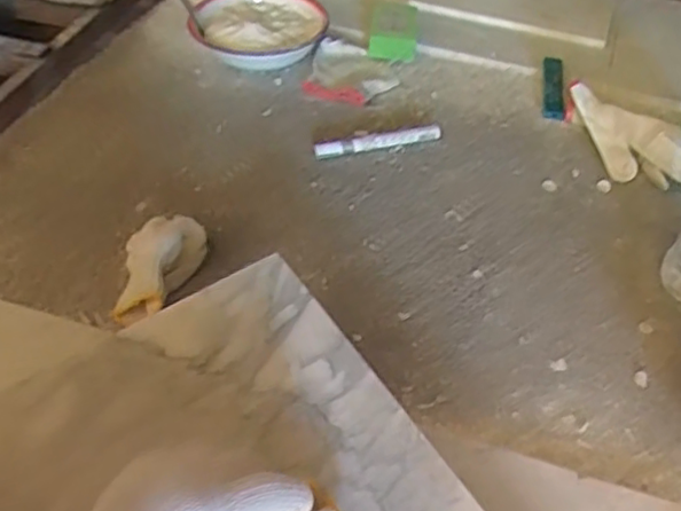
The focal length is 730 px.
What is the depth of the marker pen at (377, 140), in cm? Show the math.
Edge pixels: (313, 151), (441, 131)
Physical size across the view ≈ 14.1 cm
Size in pixels = sqrt((441 - 313)^2 + (151 - 131)^2) = 130 px
Depth = focal length * physical size / size in pixels = 730 * 14.1 / 130 = 79.2 cm
